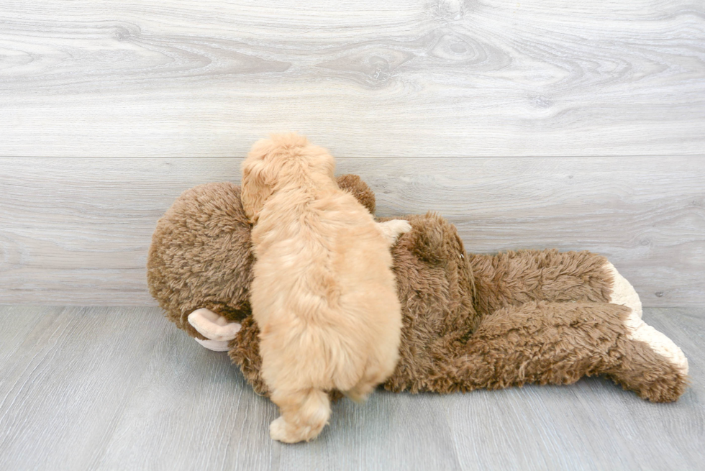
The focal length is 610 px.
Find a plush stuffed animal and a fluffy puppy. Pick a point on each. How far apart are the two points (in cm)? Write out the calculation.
Plush stuffed animal: pixel (437, 305), depth ≈ 71.0 cm
Fluffy puppy: pixel (316, 285), depth ≈ 59.5 cm
Offset in the image plane ≈ 13.7 cm
Depth offset = 71.0 − 59.5 = 11.5 cm
Straight-line distance = √(offset in the image plane² + depth offset²) = √(13.7² + 11.5²) = 17.9 cm
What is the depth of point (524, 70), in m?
0.756
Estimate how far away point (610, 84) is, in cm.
76.5
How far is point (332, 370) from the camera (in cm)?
58.7
